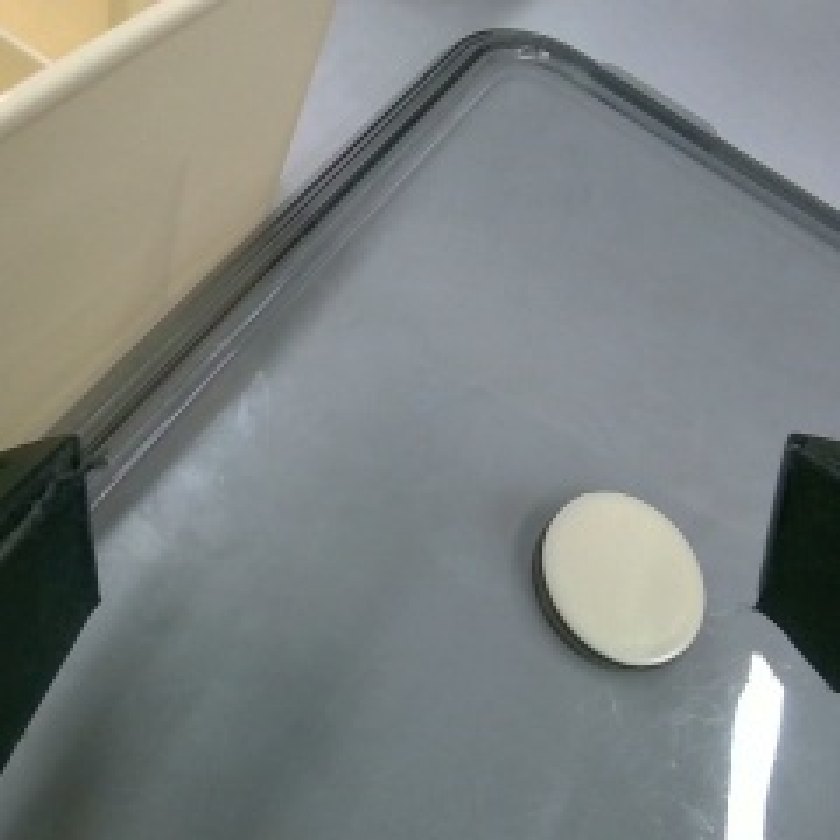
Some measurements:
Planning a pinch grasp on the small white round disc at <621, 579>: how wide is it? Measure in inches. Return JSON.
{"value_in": 1.4}

